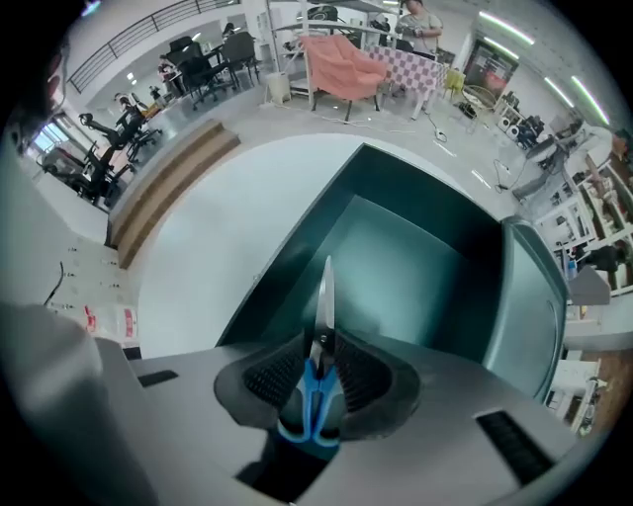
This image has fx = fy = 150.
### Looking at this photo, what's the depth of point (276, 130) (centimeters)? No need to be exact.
194 cm.

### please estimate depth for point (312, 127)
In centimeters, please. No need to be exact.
191 cm.

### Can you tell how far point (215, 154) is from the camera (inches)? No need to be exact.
68 in.

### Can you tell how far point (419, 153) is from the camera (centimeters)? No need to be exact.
170 cm.

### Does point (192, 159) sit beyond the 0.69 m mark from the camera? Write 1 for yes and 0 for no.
1

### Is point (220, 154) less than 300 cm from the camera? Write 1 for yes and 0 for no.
1

